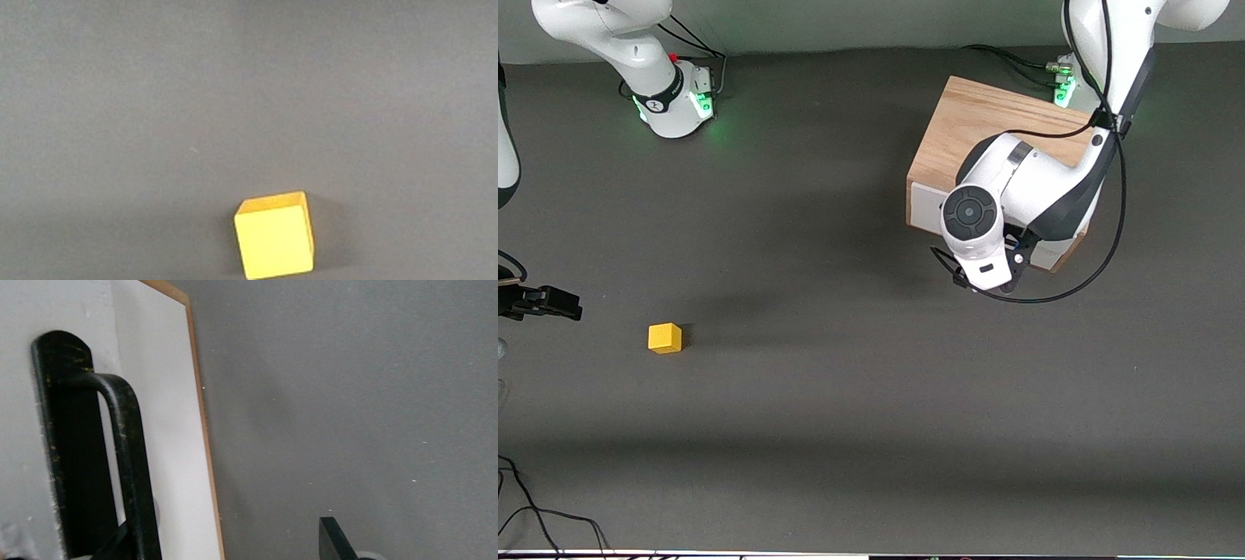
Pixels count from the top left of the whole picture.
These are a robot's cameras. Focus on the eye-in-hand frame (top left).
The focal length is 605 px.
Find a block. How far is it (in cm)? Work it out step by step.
Location: (273, 235)
Endpoints: (237, 241), (311, 230)
Apparent size = √((311 - 237)² + (241 - 230)²) = 75 px
Physical size ≈ 5.3 cm
Depth = focal length × physical size / apparent size = 605 × 5.3 / 75 = 42.8 cm
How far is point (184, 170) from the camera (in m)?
0.478
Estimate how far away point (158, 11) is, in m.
0.454
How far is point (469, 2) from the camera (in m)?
0.448
